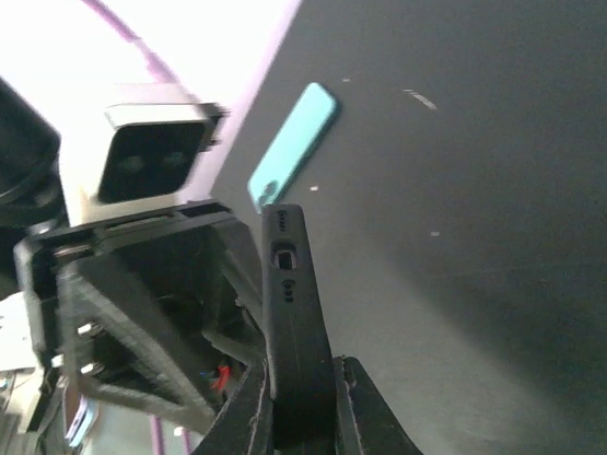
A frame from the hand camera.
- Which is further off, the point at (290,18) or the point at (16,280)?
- the point at (290,18)
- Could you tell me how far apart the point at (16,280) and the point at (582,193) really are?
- roughly 322 mm
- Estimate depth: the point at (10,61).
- roughly 527 mm
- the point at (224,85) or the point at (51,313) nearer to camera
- the point at (51,313)
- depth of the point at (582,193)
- roughly 220 mm
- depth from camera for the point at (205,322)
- roughly 220 mm
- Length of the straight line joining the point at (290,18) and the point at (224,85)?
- roughly 137 mm
